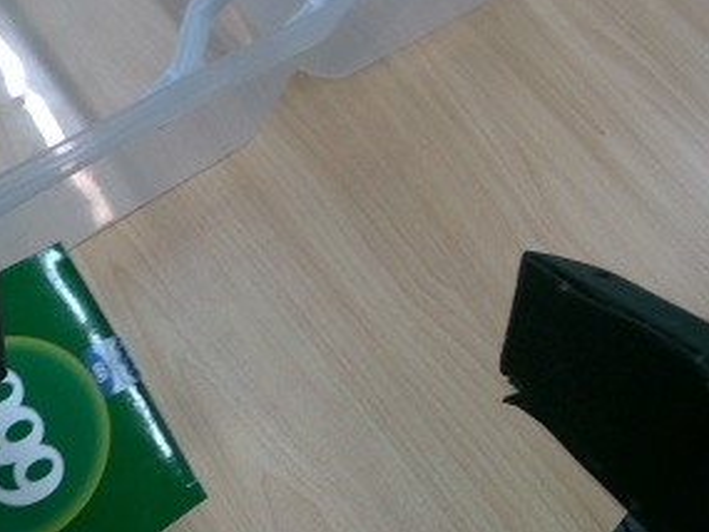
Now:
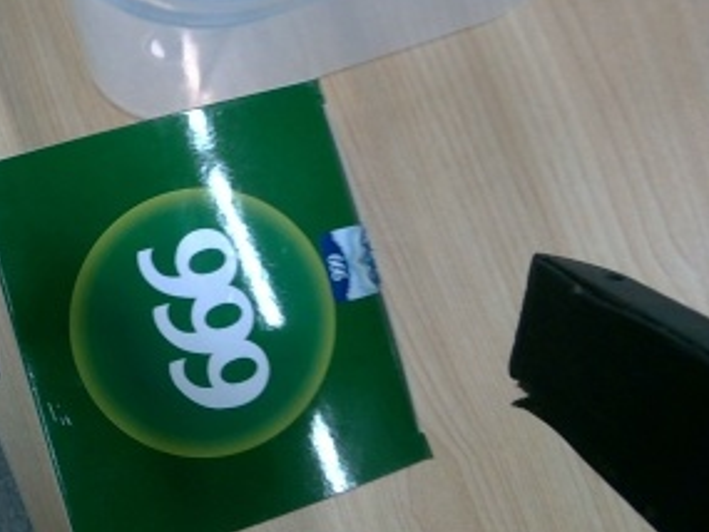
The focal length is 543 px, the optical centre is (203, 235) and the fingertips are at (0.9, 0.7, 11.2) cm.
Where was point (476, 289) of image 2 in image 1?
[288, 352]
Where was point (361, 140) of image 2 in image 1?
[165, 259]
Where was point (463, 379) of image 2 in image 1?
[298, 429]
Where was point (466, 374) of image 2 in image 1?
[299, 424]
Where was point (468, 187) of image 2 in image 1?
[260, 273]
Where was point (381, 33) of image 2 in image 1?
[160, 175]
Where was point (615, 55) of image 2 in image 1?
[345, 148]
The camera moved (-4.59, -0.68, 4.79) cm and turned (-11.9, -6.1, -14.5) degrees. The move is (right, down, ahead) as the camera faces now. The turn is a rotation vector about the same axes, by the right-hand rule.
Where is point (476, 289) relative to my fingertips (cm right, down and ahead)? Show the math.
In image 1: (288, 352)
Lens distortion: small
Without the rotation = (288, 352) rotated by (11.9, 6.1, 14.5) degrees = (327, 264)
Parallax in x = 327 - 476 = -149 px
Pixels from centre = 327 - 203 = 124 px
Depth = (focal length × move right - pixels from centre × move ahead) / parallax = (543 × (-4.59) - 124 × 4.79) / (-149) = (-2492.37 - 593.96) / (-149) = -3086.33 / (-149) = 20.7 cm
Right of the camera = (x - centre x) × depth / focal length = (476 - 203) × 20.7 / 543 = 10.4 cm
Down from the camera = (y - centre y) × depth / focal length = (289 - 235) × 20.7 / 543 = 2.1 cm
From the fingertips = (right, down, depth) - fingertips = (10.4, 2.1, 20.7) - (0.9, 0.7, 11.2) = (9.5, 1.4, 9.5) cm
Between the fingers? no
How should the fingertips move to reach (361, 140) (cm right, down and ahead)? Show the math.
In image 1: (165, 259)
Lens distortion: small
Without the rotation = (165, 259) rotated by (11.9, 6.1, 14.5) degrees = (232, 143)
Parallax in x = 232 - 361 = -129 px
Pixels from centre = 232 - 203 = 29 px
Depth = (focal length × move right - pixels from centre × move ahead) / parallax = (543 × (-4.59) - 29 × 4.79) / (-129) = (-2492.37 - 138.91) / (-129) = -2631.28 / (-129) = 20.4 cm
Right of the camera = (x - centre x) × depth / focal length = (361 - 203) × 20.4 / 543 = 5.9 cm
Down from the camera = (y - centre y) × depth / focal length = (140 - 235) × 20.4 / 543 = -3.6 cm
From the fingertips = (right, down, depth) - fingertips = (5.9, -3.6, 20.4) - (0.9, 0.7, 11.2) = (5.0, -4.3, 9.2) cm
Between the fingers? no
